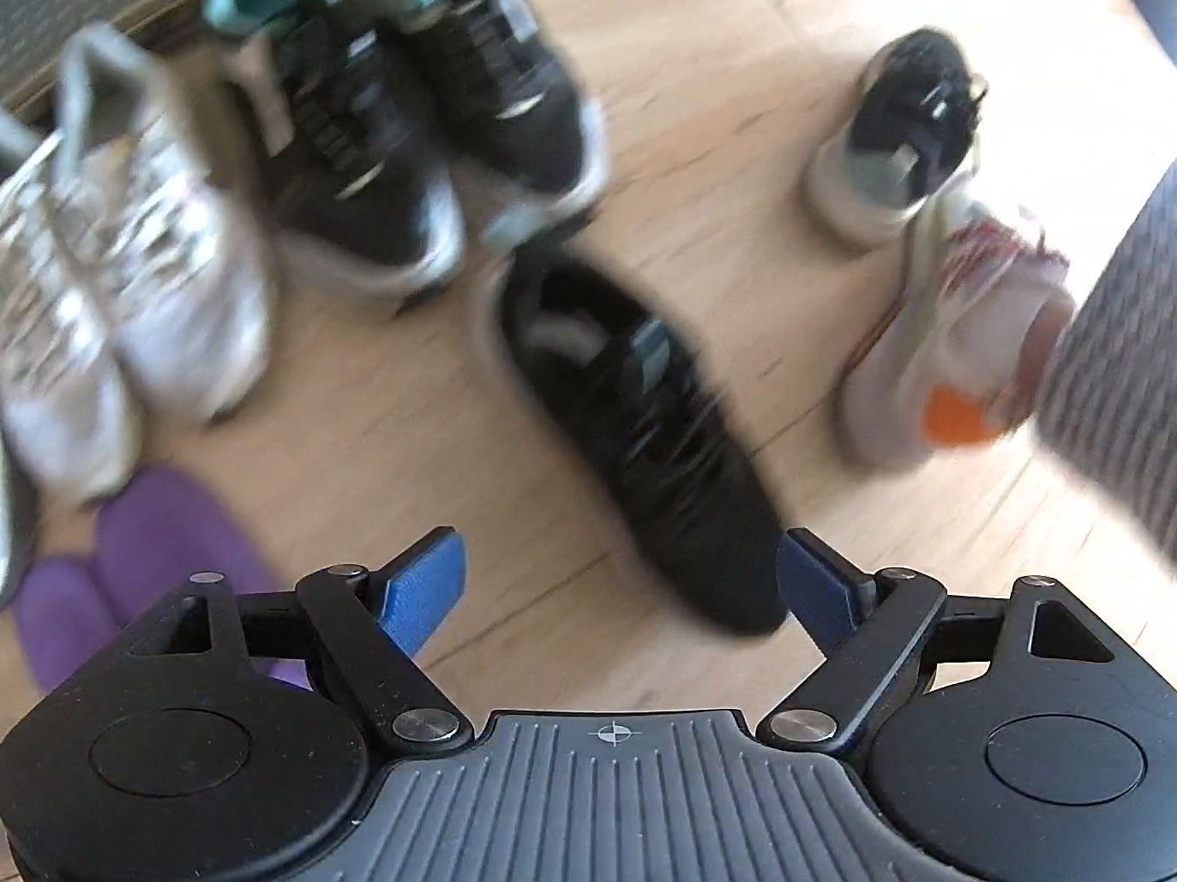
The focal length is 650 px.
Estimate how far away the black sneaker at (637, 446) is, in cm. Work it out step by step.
True size ≈ 6.8 cm
Endpoints: (594, 478), (715, 391)
Size in pixels = √((715 − 594)² + (478 − 391)²) = 149 px
Depth = focal length × true size / size in pixels = 650 × 6.8 / 149 = 29.7 cm
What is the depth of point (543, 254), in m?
0.278
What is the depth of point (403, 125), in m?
0.297
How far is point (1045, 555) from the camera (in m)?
0.467
